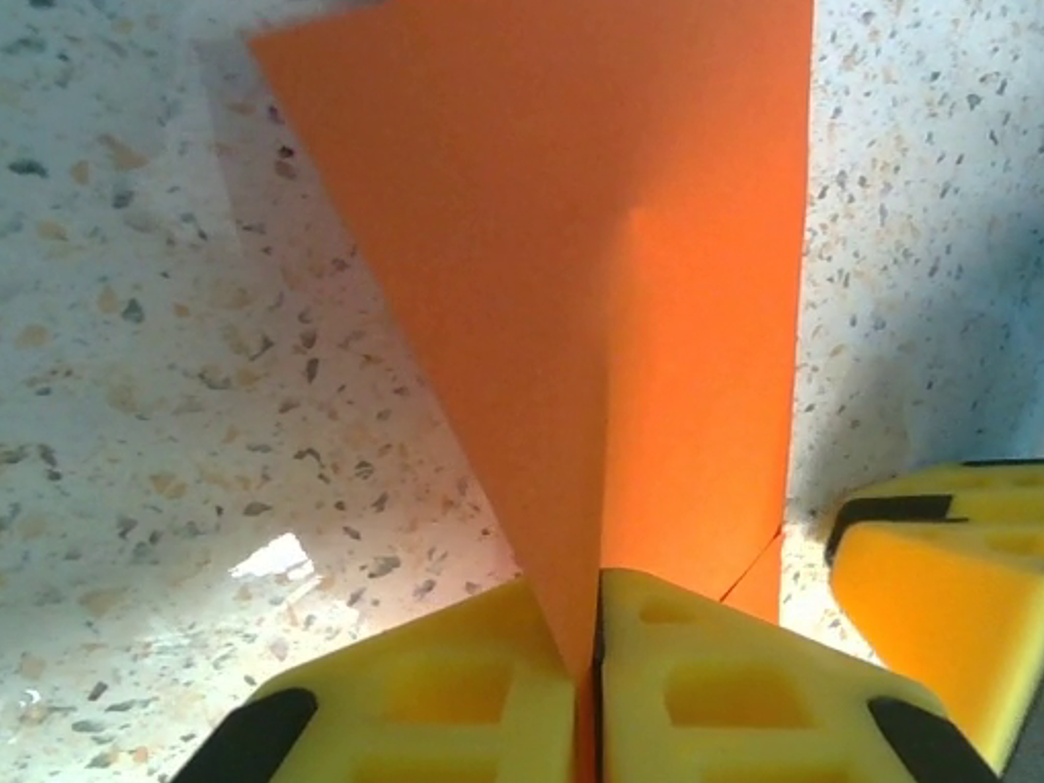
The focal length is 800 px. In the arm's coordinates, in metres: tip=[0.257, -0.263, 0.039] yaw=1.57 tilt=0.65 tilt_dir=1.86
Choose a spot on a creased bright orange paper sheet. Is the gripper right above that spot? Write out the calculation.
Creased bright orange paper sheet: at (554, 138)
Spot straight below the gripper: (473, 500)
Error right in the image ≈ 0.009 m
Error up in the image ≈ 0.052 m
Image right, in the arm's axes = (cos(yaw), sin(yaw)) = (cos(1.57), sin(1.57)) = (0.001, 1.000)
Image up, in the arm's axes = (-sin(yaw), cos(yaw)) = (-1.000, 0.001)
Move = error right × image right + error up × image up = 0.009 × (0.001, 1.000) + 0.052 × (-1.000, 0.001) = (-0.052, 0.009) m
Goal = tip + move = (0.257, -0.263) + (-0.052, 0.009) = (0.205, -0.254) m
Distance to move = √((-0.052)² + 0.009²) = 0.053 m
Lined up (within 0.02 m)? 0.053 ≥ 0.02, so no
